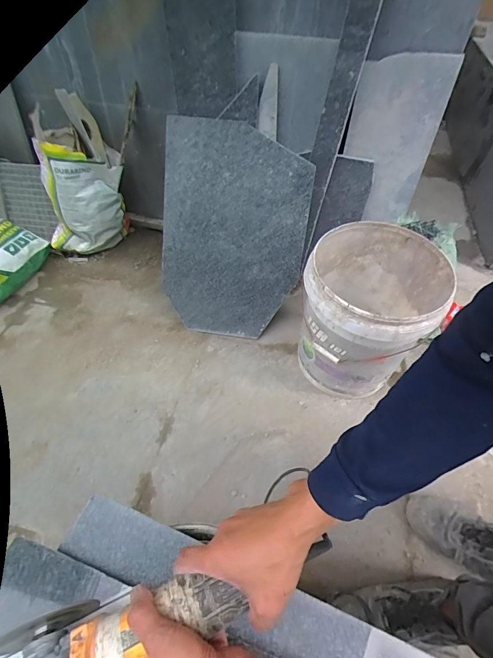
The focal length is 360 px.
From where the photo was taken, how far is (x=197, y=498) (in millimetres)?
796

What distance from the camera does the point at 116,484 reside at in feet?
2.793

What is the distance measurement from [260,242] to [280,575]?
33.17 inches

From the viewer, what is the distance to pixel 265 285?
3.473 feet

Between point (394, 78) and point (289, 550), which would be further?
point (394, 78)

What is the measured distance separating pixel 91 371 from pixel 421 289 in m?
0.934

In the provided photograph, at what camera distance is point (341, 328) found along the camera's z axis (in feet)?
2.473

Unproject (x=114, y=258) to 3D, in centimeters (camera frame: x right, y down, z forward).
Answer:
(-50.9, -27.3, 137.5)

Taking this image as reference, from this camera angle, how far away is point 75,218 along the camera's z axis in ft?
3.985

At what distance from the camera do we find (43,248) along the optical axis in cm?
127.8

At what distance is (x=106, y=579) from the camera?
0.432 meters

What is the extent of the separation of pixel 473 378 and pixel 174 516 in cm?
69.7

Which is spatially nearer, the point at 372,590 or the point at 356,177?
the point at 372,590

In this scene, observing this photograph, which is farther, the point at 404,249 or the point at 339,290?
the point at 339,290

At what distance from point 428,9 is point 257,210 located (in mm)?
590

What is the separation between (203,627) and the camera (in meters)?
0.344

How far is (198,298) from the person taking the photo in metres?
1.096

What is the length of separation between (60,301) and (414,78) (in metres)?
1.245

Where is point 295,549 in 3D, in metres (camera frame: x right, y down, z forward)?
(0.045, 0.201, 0.325)

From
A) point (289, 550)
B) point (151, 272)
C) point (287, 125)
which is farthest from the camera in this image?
point (151, 272)

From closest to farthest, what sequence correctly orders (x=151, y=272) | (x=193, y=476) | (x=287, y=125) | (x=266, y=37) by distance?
(x=193, y=476)
(x=266, y=37)
(x=287, y=125)
(x=151, y=272)

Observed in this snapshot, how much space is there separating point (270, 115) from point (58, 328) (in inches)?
36.25

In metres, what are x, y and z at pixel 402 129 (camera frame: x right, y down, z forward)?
(0.438, -0.558, 0.997)
